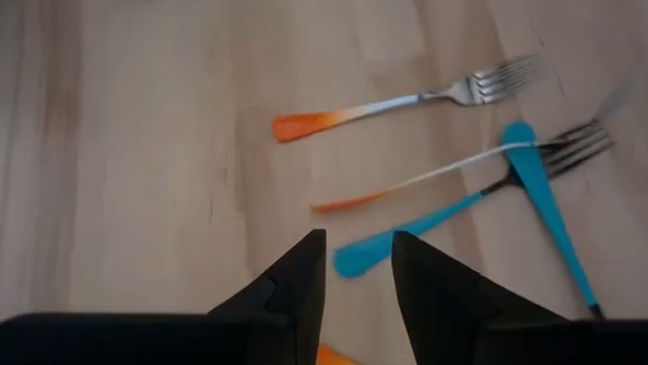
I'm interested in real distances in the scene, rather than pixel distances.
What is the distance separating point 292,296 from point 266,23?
0.786 feet

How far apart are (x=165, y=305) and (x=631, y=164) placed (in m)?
0.298

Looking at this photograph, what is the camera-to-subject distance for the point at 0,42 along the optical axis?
27.3 centimetres

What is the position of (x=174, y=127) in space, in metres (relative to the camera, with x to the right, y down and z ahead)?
(-0.102, -0.038, 0.243)

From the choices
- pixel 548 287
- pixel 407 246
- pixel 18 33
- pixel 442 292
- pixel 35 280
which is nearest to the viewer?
pixel 442 292

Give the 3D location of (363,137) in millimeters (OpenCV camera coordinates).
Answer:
(26, -29, 231)

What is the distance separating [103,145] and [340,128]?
0.532ft

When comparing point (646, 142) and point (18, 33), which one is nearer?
point (646, 142)

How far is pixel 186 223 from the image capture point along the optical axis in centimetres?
22.5

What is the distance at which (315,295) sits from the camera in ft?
0.264

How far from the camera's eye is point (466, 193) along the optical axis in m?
0.216

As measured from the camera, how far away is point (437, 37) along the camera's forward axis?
0.245m

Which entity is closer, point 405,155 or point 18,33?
point 405,155

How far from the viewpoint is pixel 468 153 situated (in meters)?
0.222

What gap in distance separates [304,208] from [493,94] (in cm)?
14.4

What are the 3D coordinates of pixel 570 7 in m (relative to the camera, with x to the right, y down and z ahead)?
(0.173, -0.123, 0.243)

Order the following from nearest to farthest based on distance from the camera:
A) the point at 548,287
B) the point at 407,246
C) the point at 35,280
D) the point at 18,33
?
the point at 407,246 → the point at 548,287 → the point at 35,280 → the point at 18,33

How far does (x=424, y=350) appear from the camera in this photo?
8.0 cm

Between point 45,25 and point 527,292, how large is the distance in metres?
0.384

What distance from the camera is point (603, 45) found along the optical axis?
23.4 cm

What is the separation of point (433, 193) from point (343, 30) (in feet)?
0.433

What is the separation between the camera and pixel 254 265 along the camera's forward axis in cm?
21.5
